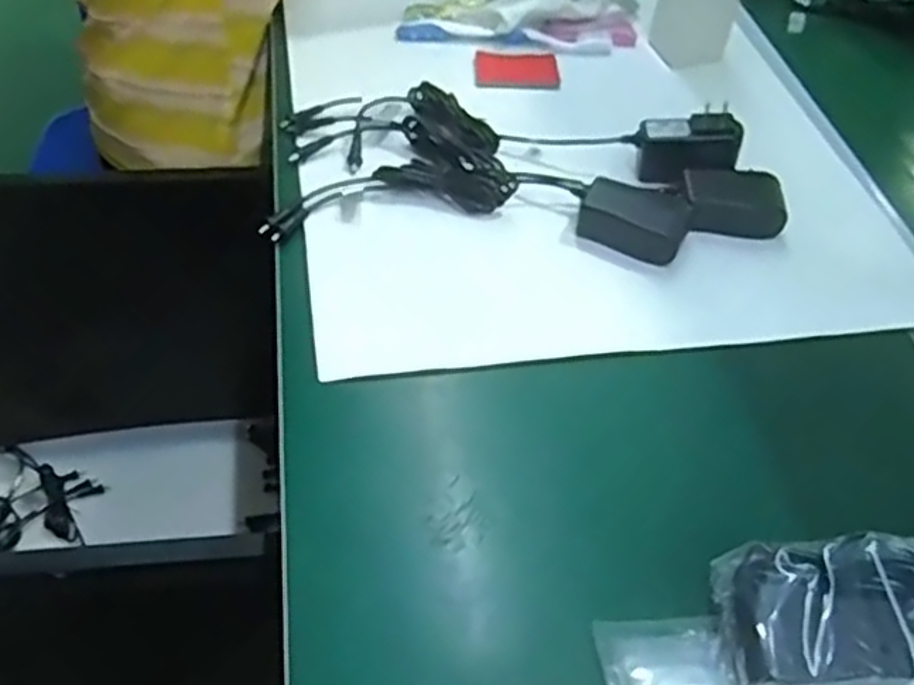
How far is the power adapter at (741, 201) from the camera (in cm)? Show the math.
Edge pixels: (688, 205), (786, 205)
Actual size ≈ 7.0 cm
Size in pixels = 786 - 688 = 98 px
Focal length ≈ 840 px
Depth = focal length × actual size / size in pixels = 840 × 7.0 / 98 = 60.0 cm
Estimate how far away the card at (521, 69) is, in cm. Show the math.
Edge pixels: (473, 68), (559, 71)
Actual size ≈ 7.3 cm
Size in pixels = √((559 - 473)² + (71 - 68)²) = 86 px
Depth = focal length × actual size / size in pixels = 840 × 7.3 / 86 = 71.3 cm
